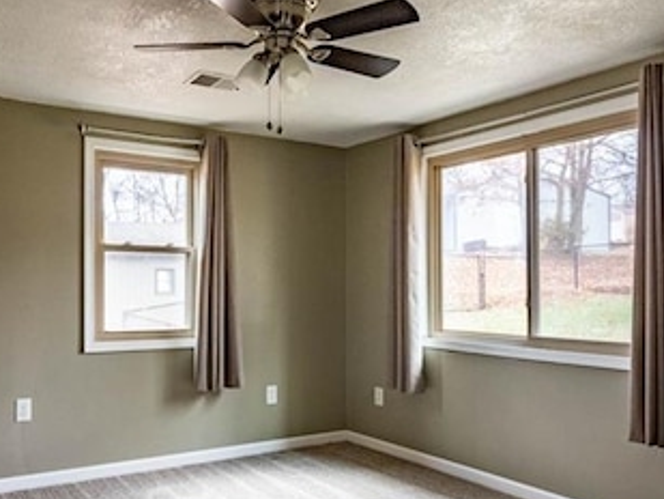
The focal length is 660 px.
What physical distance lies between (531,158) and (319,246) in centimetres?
176

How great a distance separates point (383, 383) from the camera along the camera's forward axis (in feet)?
15.6

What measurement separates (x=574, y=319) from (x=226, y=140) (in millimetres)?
2471

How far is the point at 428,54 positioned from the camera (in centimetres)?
321

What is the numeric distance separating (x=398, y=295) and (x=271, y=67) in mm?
2214

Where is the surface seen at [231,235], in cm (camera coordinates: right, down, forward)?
(-69, -8, 438)

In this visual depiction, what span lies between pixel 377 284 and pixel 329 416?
1.09 metres

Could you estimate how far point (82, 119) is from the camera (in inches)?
158

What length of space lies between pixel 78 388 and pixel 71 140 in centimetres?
151

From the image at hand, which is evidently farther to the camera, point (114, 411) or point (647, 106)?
point (114, 411)

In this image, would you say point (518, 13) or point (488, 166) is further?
point (488, 166)

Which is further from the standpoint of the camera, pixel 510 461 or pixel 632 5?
pixel 510 461

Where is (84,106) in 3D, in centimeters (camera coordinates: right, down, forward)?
(-150, -86, 395)

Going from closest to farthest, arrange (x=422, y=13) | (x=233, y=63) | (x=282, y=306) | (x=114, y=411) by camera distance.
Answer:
(x=422, y=13) → (x=233, y=63) → (x=114, y=411) → (x=282, y=306)

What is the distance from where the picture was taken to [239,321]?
4502 mm

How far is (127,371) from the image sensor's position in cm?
406

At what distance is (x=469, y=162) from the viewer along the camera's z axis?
4324 mm

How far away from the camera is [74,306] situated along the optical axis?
12.8 ft

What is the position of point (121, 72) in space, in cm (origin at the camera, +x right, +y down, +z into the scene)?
(-107, -89, 333)

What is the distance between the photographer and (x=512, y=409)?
3.82 m

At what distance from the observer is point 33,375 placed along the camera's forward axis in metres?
3.72

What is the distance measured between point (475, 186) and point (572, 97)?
84cm

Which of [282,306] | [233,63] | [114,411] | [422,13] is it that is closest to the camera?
[422,13]
